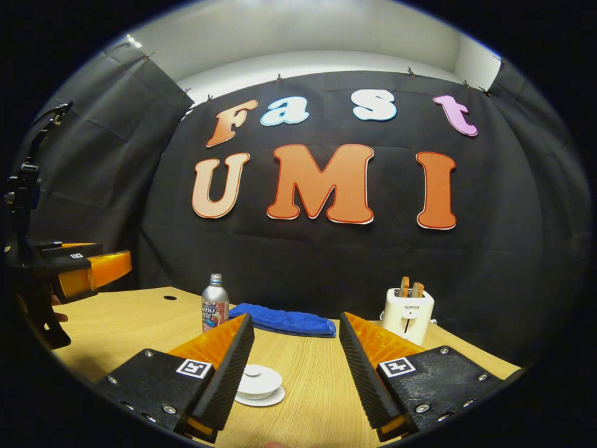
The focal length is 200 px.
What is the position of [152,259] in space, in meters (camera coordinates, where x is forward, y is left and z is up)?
(0.868, 0.814, -0.216)

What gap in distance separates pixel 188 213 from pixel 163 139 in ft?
2.23

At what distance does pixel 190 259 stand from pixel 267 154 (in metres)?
0.63

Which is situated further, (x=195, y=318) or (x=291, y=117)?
(x=291, y=117)

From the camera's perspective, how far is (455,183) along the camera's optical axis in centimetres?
52.4

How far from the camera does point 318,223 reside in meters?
0.68

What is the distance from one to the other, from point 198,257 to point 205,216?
0.21 meters

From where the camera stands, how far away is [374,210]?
62.3 centimetres

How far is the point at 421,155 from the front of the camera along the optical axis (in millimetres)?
577

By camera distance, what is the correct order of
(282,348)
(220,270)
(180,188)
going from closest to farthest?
(282,348)
(220,270)
(180,188)

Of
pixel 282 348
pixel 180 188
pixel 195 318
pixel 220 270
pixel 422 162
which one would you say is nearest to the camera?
pixel 282 348

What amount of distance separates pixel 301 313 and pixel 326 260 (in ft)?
0.77

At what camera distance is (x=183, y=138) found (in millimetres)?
1024

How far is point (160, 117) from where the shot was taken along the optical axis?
89.1 centimetres

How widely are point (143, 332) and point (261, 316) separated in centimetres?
37.9

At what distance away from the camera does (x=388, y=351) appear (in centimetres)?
7.9

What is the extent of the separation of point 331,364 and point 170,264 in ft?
2.91

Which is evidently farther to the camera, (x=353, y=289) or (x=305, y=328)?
(x=353, y=289)

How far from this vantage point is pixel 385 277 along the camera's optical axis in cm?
60.0

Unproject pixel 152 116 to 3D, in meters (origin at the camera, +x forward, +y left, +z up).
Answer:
(0.825, 0.926, 0.793)

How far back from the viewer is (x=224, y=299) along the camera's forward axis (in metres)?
0.39

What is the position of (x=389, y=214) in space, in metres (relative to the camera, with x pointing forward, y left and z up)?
(0.606, -0.300, 0.035)

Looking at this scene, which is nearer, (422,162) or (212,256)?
(422,162)
